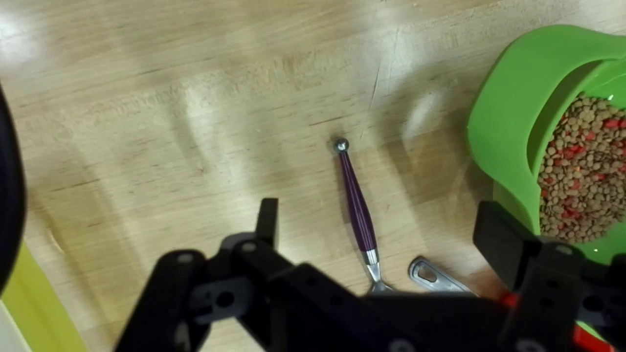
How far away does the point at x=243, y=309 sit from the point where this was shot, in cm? 11.5 cm
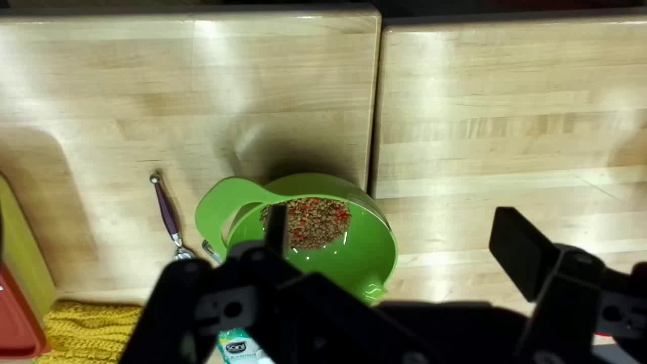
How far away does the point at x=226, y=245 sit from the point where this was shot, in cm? 37.4 cm
